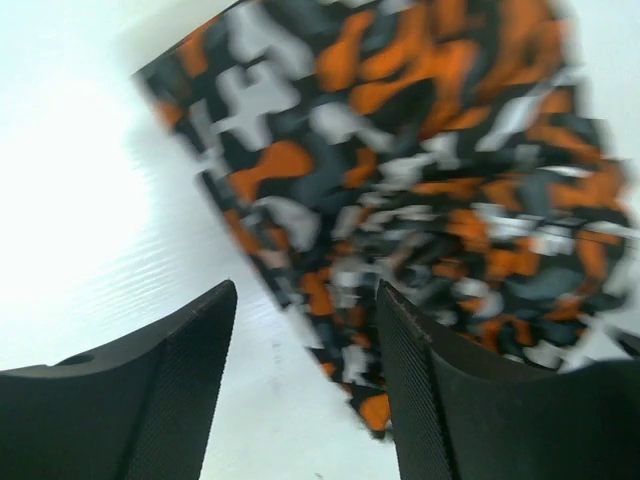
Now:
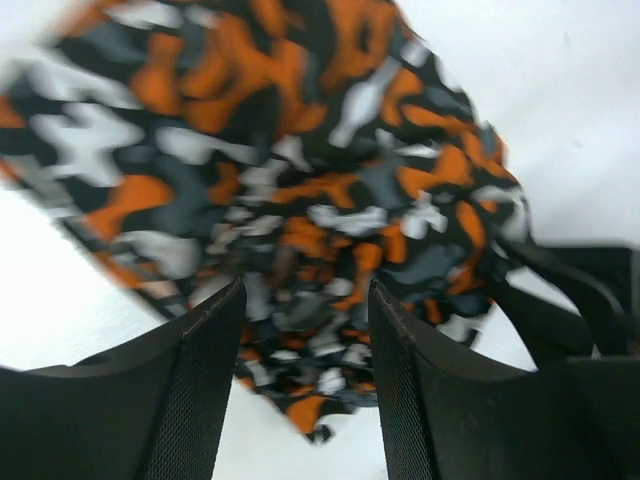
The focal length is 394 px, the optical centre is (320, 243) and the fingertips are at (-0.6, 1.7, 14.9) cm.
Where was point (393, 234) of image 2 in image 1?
[523, 246]
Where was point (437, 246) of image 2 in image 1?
[560, 268]
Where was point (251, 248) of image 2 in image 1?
[382, 233]
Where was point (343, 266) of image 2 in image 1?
[477, 267]
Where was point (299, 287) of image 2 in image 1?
[421, 280]
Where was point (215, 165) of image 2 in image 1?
[354, 150]
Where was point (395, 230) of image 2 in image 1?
[525, 243]
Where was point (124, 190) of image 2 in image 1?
[270, 154]
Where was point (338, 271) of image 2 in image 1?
[473, 272]
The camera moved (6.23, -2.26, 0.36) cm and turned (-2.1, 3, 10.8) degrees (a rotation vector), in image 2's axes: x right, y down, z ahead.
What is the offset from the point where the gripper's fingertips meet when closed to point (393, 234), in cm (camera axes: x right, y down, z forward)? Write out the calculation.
Same point in image 1: (523, 246)
Lens distortion: small
With the camera's turn undone = (523, 246) rotated by (2.1, -3, -10.8) degrees = (494, 196)
Parallax in x = 494 - 393 = 101 px
Pixels from centre = 494 - 320 = 174 px
Depth = (focal length * move right - pixels from centre * move ahead) / parallax = (394 * 6.23 - 174 * 0.36) / 101 = (2454.62 - 62.64) / 101 = 2391.98 / 101 = 23.7 cm
Right of the camera = (x - centre x) * depth / focal length = (393 - 320) * 23.7 / 394 = 4.4 cm
Down from the camera = (y - centre y) * depth / focal length = (234 - 243) * 23.7 / 394 = -0.5 cm
Offset = (right, down, depth) - fingertips = (4.4, -0.5, 23.7) - (-0.6, 1.7, 14.9) = (5.0, -2.2, 8.8) cm
Between the fingers? no
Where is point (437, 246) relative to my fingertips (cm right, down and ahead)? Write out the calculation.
Same point in image 1: (560, 268)
Lens distortion: small
With the camera's turn undone = (560, 268) rotated by (2.1, -3, -10.8) degrees = (532, 211)
Parallax in x = 532 - 437 = 95 px
Pixels from centre = 532 - 320 = 212 px
Depth = (focal length * move right - pixels from centre * move ahead) / parallax = (394 * 6.23 - 212 * 0.36) / 95 = (2454.62 - 76.32) / 95 = 2378.3 / 95 = 25.0 cm
Right of the camera = (x - centre x) * depth / focal length = (437 - 320) * 25.0 / 394 = 7.4 cm
Down from the camera = (y - centre y) * depth / focal length = (246 - 243) * 25.0 / 394 = 0.2 cm
Offset = (right, down, depth) - fingertips = (7.4, 0.2, 25.0) - (-0.6, 1.7, 14.9) = (8.0, -1.5, 10.1) cm
Between the fingers? no
